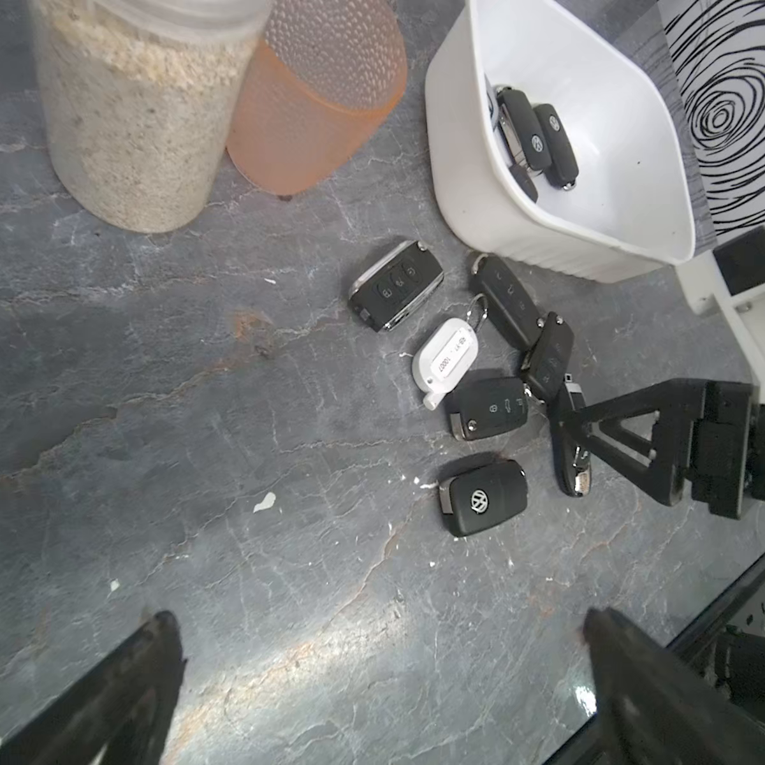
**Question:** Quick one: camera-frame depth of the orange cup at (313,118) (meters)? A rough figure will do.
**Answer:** about 0.17m

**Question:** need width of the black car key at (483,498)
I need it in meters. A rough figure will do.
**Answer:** about 0.03m

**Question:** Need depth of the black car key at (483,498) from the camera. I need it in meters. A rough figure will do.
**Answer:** about 0.25m

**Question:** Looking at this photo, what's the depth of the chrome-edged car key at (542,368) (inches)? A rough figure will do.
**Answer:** about 12in

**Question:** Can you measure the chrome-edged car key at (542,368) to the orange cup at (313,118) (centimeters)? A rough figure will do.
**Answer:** about 21cm

